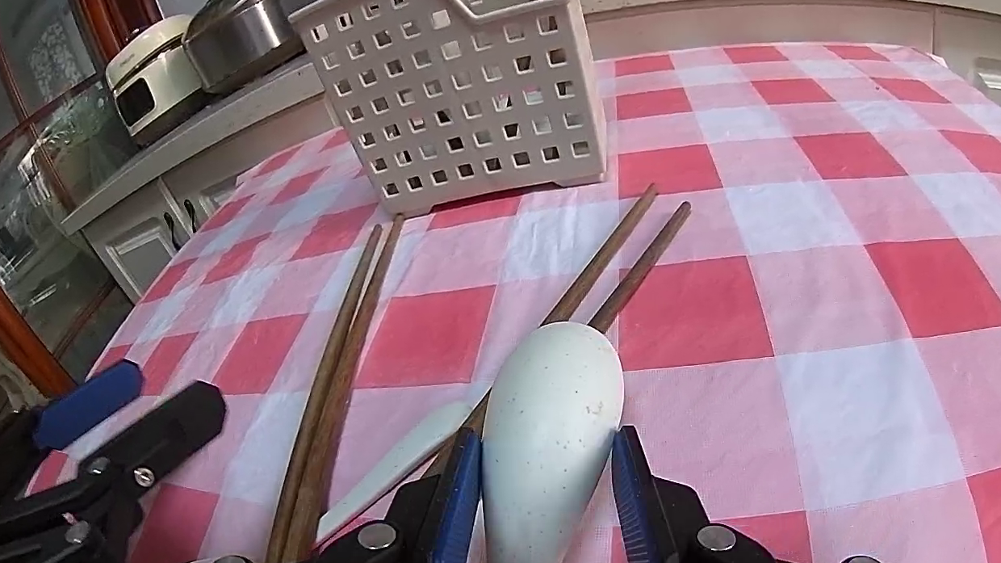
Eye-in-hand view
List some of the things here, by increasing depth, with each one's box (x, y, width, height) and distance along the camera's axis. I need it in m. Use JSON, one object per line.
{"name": "brown wooden chopstick", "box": [588, 202, 103, 131], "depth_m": 0.191}
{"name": "brown wooden chopstick", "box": [425, 183, 232, 293], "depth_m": 0.200}

